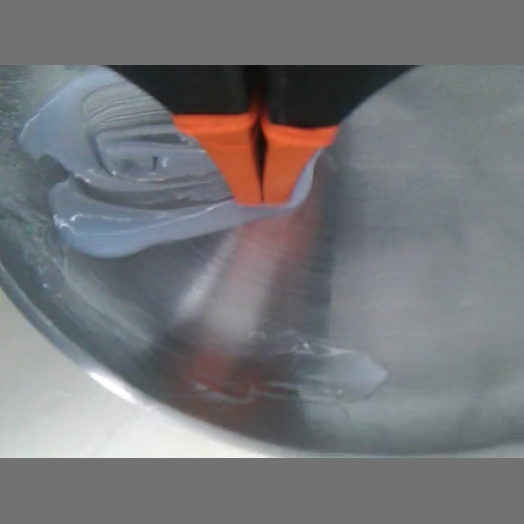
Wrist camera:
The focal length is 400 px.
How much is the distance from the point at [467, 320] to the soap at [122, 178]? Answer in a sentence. Measured in 3D, the distance from the point at [467, 320] to the soap at [122, 178] is 4.3 in.
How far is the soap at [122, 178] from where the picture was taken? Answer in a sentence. The distance between the lens and the soap at [122, 178] is 5.0 in.
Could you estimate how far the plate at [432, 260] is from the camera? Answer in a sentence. Measured from the camera, the plate at [432, 260] is 4.5 in away.
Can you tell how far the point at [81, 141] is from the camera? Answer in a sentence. Measured from the camera, the point at [81, 141] is 5.2 in away.
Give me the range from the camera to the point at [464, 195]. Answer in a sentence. Relative to the camera, the point at [464, 195] sits at a depth of 4.7 in.
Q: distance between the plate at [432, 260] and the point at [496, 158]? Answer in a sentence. A straight line from the plate at [432, 260] to the point at [496, 158] would be 1.5 in long.
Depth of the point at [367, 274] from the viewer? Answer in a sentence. The camera sees the point at [367, 274] at a depth of 4.5 in.
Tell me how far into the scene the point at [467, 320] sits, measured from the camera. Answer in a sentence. In camera coordinates, the point at [467, 320] has a depth of 4.3 in.
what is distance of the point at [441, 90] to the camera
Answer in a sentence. The point at [441, 90] lies at roughly 5.0 in from the camera.
